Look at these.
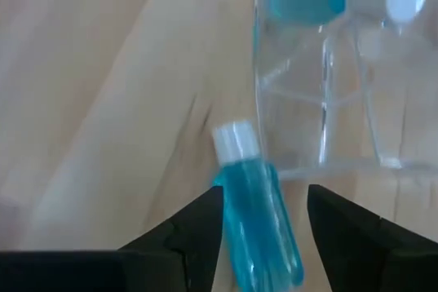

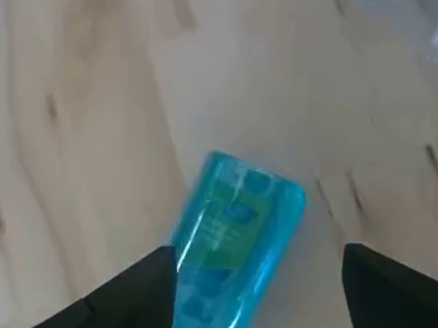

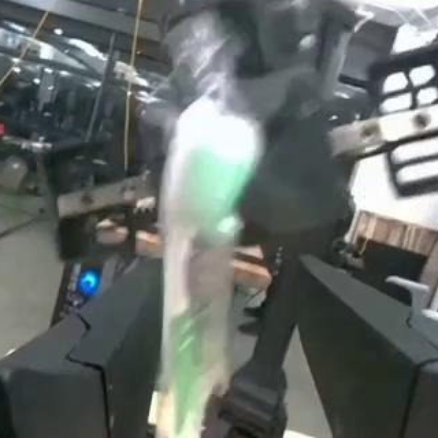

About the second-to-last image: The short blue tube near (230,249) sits 18 mm from the gripper's fingertips.
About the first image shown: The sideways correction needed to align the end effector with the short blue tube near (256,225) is 5 mm left.
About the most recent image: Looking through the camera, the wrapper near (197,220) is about 103 mm away.
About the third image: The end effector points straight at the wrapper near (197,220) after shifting 9 mm left and 14 mm up.
